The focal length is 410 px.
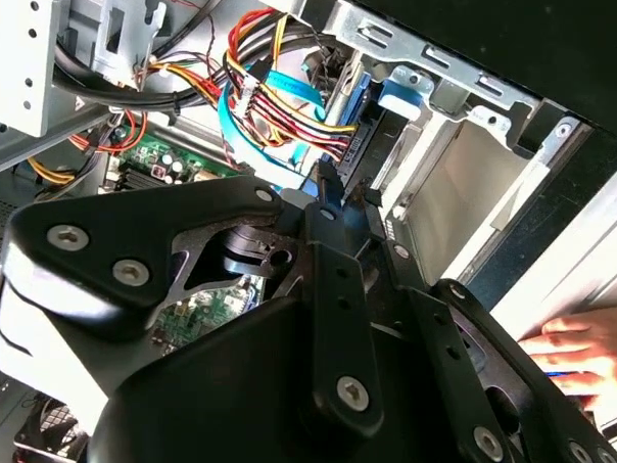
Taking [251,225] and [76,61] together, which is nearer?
[251,225]

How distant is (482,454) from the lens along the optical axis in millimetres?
63

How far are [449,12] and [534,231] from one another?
0.301ft

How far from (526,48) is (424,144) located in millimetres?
52

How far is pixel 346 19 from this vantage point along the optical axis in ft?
0.448

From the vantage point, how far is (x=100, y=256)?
7.2 cm

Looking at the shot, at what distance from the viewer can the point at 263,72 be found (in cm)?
15.1

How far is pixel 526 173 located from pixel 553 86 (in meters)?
0.035

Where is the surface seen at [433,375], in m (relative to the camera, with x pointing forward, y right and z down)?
(0.077, 0.024, 0.028)

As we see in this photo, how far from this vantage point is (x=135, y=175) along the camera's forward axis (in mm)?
337

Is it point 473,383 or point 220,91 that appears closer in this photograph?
point 473,383

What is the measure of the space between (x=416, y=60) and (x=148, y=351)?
0.126 m

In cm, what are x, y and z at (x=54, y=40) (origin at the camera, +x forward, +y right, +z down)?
(15.8, -10.1, -7.6)

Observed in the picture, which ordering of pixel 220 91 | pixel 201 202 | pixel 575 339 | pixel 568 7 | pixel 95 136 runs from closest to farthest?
pixel 201 202 < pixel 568 7 < pixel 220 91 < pixel 95 136 < pixel 575 339

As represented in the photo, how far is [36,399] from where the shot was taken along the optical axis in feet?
1.142

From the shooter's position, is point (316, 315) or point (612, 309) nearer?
point (316, 315)

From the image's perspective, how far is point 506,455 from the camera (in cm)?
6.6

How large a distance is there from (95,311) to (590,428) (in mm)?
102

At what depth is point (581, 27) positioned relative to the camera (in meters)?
0.127

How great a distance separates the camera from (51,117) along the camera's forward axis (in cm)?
23.9

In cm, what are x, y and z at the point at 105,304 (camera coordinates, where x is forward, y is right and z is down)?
(6.6, -3.3, 1.2)

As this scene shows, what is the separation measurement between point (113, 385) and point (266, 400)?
2.4 cm

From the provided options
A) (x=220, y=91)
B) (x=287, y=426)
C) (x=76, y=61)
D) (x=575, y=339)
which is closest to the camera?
(x=287, y=426)
